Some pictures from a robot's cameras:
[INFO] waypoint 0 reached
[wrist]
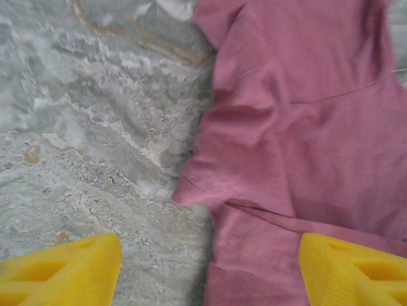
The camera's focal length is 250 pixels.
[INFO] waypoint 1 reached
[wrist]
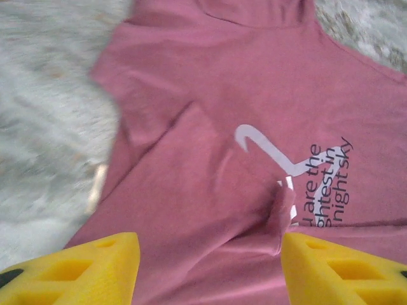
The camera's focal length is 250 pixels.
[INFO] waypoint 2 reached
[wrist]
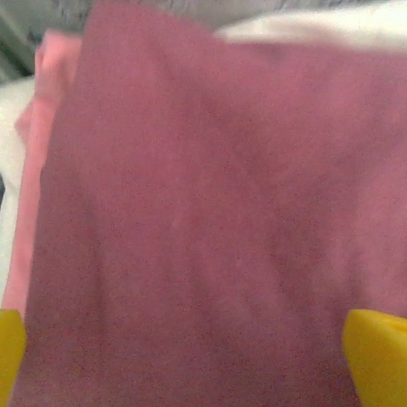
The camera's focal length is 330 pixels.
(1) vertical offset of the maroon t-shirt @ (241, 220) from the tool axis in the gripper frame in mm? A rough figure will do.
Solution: up 6 mm
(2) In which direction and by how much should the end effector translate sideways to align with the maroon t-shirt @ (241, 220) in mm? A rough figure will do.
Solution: right 25 mm
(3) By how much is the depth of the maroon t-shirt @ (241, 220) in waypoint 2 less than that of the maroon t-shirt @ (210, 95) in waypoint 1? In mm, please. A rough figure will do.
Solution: 98 mm
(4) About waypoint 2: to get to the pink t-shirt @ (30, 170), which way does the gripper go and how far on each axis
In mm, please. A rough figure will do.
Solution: left 67 mm, then up 22 mm, then forward 69 mm
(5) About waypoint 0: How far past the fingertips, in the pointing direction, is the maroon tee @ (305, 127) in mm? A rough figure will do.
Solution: approx. 107 mm
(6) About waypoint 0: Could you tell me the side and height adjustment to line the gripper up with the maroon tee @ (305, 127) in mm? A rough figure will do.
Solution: right 71 mm, then up 9 mm
